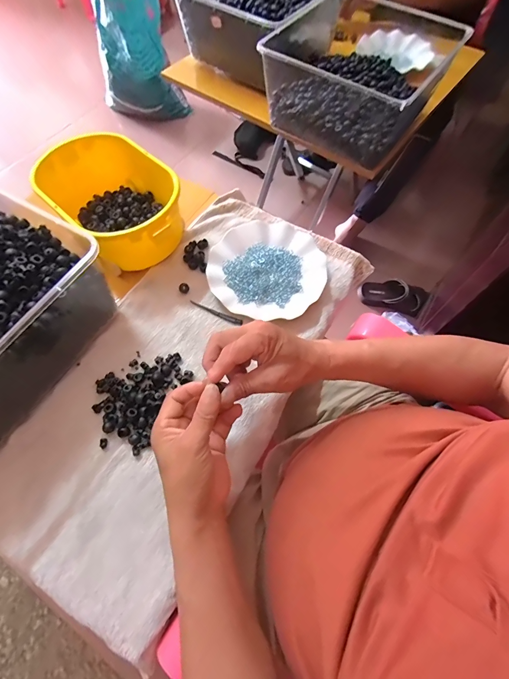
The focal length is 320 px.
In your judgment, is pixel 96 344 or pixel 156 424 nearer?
pixel 156 424

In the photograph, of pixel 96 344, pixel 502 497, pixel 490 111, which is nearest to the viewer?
pixel 502 497

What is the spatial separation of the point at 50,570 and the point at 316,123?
2.653ft

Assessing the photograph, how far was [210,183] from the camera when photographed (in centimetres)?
166.1

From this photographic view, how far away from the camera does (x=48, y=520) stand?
376 millimetres

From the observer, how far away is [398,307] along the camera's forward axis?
1.127m

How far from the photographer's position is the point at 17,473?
396 mm

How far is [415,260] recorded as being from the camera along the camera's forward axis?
1.382 meters

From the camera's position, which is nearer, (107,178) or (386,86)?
(107,178)

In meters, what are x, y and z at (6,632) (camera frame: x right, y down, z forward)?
(-0.555, 0.655, 0.725)

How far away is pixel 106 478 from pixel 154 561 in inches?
4.38

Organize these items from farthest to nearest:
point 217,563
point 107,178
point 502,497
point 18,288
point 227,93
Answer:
point 227,93 > point 107,178 > point 18,288 > point 217,563 > point 502,497

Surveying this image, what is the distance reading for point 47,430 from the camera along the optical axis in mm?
416

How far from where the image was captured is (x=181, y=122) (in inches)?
63.10

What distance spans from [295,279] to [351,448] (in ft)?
0.899

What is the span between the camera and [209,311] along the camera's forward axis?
0.500 metres

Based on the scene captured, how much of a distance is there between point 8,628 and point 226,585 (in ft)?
2.635

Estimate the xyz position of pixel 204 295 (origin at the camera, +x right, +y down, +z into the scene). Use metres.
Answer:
(-0.079, -0.070, 0.512)

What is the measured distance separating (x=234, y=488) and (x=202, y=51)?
0.956 meters

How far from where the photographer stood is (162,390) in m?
0.439

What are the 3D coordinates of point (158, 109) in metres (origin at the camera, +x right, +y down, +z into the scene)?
(-0.442, -1.055, 1.486)

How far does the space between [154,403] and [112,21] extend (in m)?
1.515

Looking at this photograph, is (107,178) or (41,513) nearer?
(41,513)
